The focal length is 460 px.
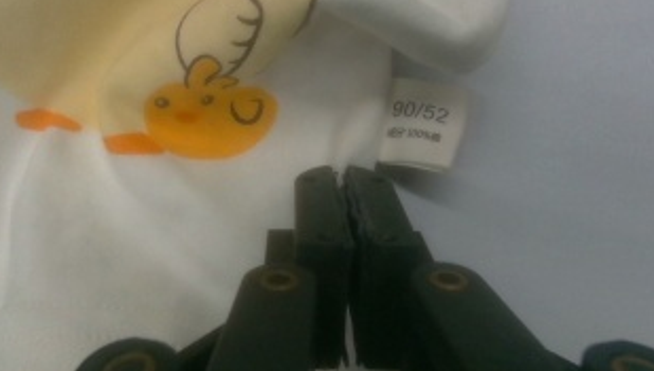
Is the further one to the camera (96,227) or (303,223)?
(96,227)

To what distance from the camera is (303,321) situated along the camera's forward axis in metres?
0.062

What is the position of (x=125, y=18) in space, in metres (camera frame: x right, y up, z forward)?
(-0.049, 0.041, 0.109)

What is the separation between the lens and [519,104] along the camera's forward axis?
0.429ft

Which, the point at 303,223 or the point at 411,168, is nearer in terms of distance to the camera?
the point at 303,223

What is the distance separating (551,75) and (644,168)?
0.035m

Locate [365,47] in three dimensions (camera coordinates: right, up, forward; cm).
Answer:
(0.9, 3.3, 11.0)

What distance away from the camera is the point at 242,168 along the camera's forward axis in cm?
11.4

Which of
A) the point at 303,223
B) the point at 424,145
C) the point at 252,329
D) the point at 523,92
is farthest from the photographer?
the point at 523,92

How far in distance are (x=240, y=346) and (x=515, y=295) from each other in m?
0.091

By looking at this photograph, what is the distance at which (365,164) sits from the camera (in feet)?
0.368

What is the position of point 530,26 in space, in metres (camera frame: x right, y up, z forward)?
(0.058, 0.045, 0.134)

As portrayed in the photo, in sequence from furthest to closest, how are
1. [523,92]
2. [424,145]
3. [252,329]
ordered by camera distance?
[523,92] → [424,145] → [252,329]

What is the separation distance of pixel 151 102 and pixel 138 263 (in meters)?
0.039

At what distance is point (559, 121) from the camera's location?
13.0 cm

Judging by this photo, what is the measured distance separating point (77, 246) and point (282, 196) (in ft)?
0.175

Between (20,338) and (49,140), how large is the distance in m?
0.050

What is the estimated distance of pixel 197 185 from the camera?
11.4 cm

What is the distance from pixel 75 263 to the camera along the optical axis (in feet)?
0.365

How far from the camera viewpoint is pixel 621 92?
131 mm

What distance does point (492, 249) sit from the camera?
0.127 m

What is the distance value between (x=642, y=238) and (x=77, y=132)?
0.500ft

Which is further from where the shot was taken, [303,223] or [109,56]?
[109,56]
